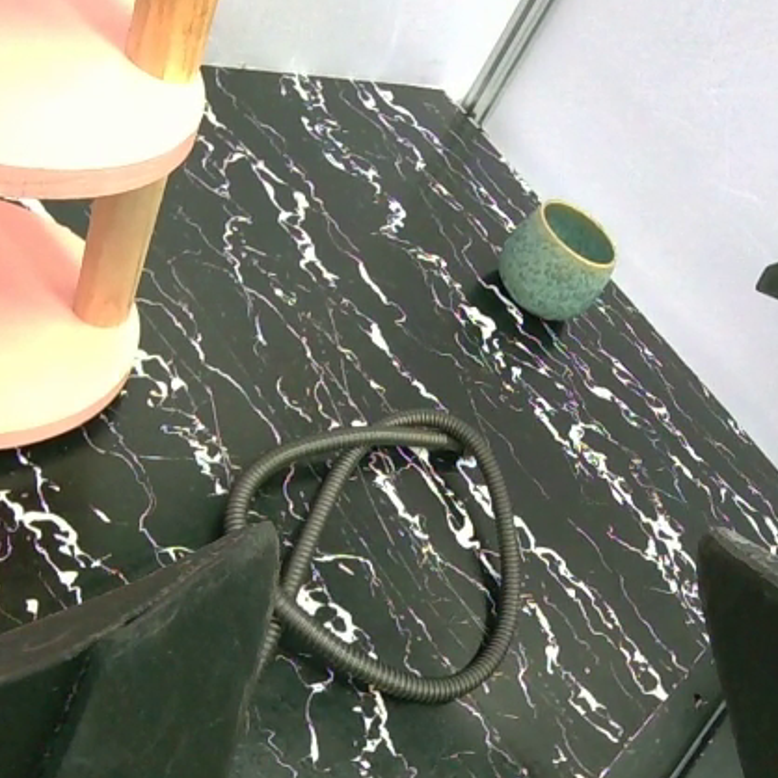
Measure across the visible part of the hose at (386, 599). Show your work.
Actual span ~ 17.9 cm
Edges: (347, 428), (410, 700)
Span in pixels = sqrt((410 - 347)**2 + (700 - 428)**2) = 279 px
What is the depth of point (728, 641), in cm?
13.1
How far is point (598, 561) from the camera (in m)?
0.577
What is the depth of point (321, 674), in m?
0.404
